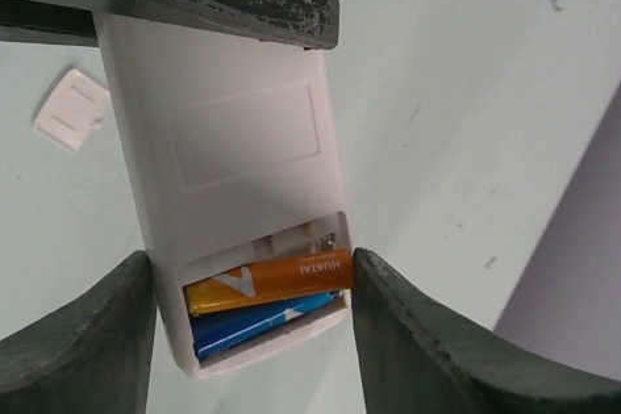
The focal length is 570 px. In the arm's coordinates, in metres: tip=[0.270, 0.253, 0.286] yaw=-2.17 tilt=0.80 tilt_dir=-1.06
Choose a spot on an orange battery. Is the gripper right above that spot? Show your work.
Orange battery: pixel (273, 279)
Spot straight below the gripper: (254, 260)
Offset right in the picture ≈ 0.000 m
Offset up in the picture ≈ -0.001 m
Picture right, in the arm's axes = (cos(yaw), sin(yaw)) = (cos(-2.17), sin(-2.17)) = (-0.564, -0.826)
Picture up, in the arm's axes = (-sin(yaw), cos(yaw)) = (0.826, -0.564)
Move = offset right · picture right + offset up · picture up = 0.000 · (-0.564, -0.826) + (-0.001) · (0.826, -0.564) = (-0.001, 0.001) m
Goal = tip + move = (0.270, 0.253) + (-0.001, 0.001) = (0.269, 0.254) m
Distance to move = √((-0.001)² + 0.001²) = 0.001 m
Lined up (within 0.02 m)? 0.001 < 0.02, so yes
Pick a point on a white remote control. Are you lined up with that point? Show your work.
White remote control: pixel (232, 141)
Spot straight below the gripper: (254, 260)
Offset right in the picture ≈ -0.008 m
Offset up in the picture ≈ 0.032 m
Picture right, in the arm's axes = (cos(yaw), sin(yaw)) = (cos(-2.17), sin(-2.17)) = (-0.564, -0.826)
Picture up, in the arm's axes = (-sin(yaw), cos(yaw)) = (0.826, -0.564)
Move = offset right · picture right + offset up · picture up = -0.008 · (-0.564, -0.826) + 0.032 · (0.826, -0.564) = (0.031, -0.011) m
Goal = tip + move = (0.270, 0.253) + (0.031, -0.011) = (0.301, 0.242) m
Distance to move = √(0.031² + (-0.011)²) = 0.033 m
Lined up (within 0.02 m)? 0.033 ≥ 0.02, so no
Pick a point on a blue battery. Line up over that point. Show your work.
Blue battery: pixel (259, 321)
Spot straight below the gripper: (254, 260)
Offset right in the picture ≈ -0.003 m
Offset up in the picture ≈ -0.013 m
Picture right, in the arm's axes = (cos(yaw), sin(yaw)) = (cos(-2.17), sin(-2.17)) = (-0.564, -0.826)
Picture up, in the arm's axes = (-sin(yaw), cos(yaw)) = (0.826, -0.564)
Move = offset right · picture right + offset up · picture up = -0.003 · (-0.564, -0.826) + (-0.013) · (0.826, -0.564) = (-0.009, 0.010) m
Goal = tip + move = (0.270, 0.253) + (-0.009, 0.010) = (0.261, 0.263) m
Distance to move = √((-0.009)² + 0.010²) = 0.013 m
Lined up already (within 0.02 m)? 0.013 < 0.02, so yes
